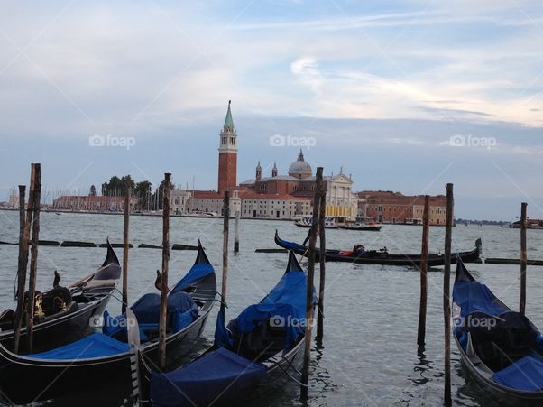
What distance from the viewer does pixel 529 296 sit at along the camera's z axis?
16.7m

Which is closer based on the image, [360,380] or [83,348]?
[83,348]

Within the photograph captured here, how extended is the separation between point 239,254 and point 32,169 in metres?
22.0

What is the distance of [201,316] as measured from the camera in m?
9.29

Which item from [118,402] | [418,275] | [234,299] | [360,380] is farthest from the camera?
[418,275]

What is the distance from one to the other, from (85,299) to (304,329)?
4.40 metres

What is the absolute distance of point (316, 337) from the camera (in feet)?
33.1

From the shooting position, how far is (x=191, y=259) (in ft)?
90.8

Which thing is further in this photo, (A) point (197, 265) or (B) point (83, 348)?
(A) point (197, 265)

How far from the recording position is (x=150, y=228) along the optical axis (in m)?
58.0

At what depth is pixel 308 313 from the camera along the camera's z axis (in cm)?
704

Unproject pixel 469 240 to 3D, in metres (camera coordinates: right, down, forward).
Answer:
(16.57, 3.11, 58.54)

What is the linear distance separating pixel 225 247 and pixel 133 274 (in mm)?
9204

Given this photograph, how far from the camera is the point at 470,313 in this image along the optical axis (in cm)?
854

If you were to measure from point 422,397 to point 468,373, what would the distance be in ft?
2.24

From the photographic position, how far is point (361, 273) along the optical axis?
858 inches

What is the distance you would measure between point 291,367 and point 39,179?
3.50 meters

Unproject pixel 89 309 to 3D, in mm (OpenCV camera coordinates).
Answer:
(-2527, 1482, 9762)

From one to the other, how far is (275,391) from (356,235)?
2123 inches

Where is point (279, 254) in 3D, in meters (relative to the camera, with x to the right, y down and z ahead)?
(0.35, 2.28, 31.51)

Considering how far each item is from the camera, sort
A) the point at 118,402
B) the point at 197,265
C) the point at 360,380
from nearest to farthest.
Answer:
the point at 118,402
the point at 360,380
the point at 197,265

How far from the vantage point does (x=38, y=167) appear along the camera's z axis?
7.74m

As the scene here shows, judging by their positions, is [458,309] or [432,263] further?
[432,263]
